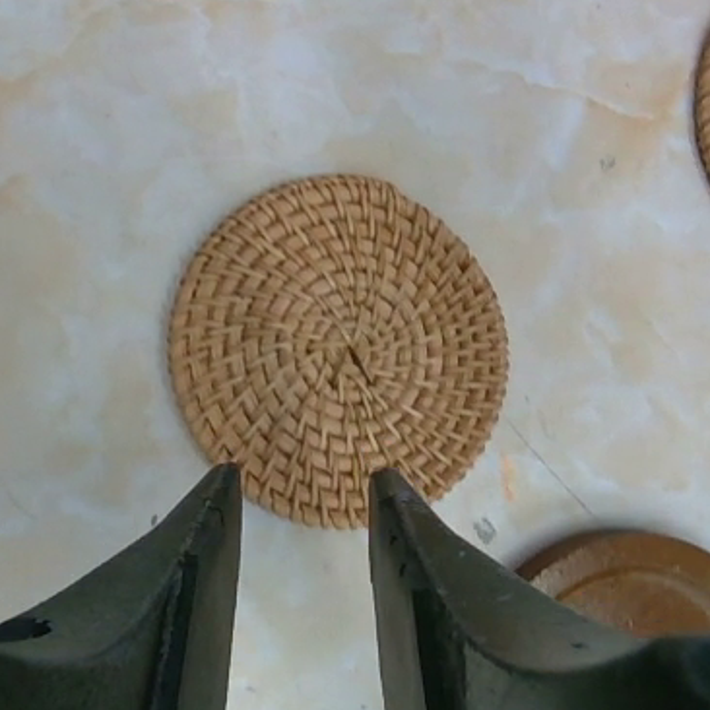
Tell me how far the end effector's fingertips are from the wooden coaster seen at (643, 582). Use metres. 0.134 m
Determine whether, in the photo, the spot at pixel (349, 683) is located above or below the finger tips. below
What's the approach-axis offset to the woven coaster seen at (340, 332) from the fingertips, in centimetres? 6.9 cm
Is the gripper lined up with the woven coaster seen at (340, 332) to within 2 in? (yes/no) yes
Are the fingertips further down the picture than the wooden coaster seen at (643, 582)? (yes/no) no
